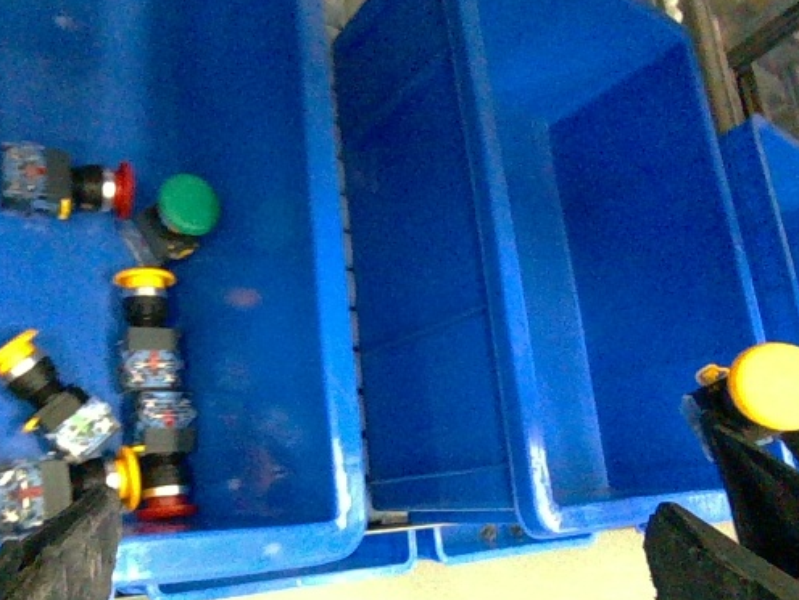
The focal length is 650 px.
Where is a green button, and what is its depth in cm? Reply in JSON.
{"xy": [189, 204], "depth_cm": 38.6}
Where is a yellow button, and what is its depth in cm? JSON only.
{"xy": [780, 386], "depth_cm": 26.9}
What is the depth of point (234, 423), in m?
0.370
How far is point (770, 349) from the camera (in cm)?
27.7
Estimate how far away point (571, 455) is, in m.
0.626
